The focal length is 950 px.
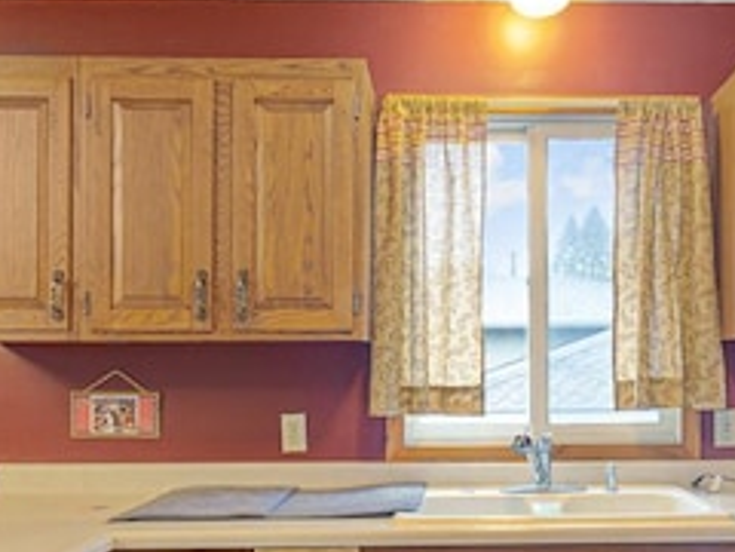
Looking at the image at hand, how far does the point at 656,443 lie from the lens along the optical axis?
9.23ft

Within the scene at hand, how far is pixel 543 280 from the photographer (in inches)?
116

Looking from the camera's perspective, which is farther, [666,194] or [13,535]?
[666,194]

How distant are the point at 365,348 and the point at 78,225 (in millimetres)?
852

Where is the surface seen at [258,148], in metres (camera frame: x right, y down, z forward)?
(-0.27, -0.32, 2.63)

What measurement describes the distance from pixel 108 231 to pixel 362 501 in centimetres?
97

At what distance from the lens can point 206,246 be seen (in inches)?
103

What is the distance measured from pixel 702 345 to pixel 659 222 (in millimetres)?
381

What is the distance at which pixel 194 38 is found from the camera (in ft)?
10.0

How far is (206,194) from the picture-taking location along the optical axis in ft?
8.60

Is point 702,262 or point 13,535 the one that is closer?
point 13,535

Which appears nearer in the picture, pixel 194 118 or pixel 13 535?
pixel 13 535

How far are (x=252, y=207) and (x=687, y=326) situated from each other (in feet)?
4.20

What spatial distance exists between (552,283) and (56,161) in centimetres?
144

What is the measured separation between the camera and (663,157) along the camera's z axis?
9.22ft

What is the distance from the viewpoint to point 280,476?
2.84m

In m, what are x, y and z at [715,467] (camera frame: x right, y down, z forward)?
(1.05, 0.58, 2.73)

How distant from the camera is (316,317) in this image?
101 inches

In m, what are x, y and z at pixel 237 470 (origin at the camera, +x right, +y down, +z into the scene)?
(-0.38, 0.59, 2.86)

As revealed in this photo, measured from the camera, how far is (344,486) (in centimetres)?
282

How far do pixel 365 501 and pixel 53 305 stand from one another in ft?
3.16
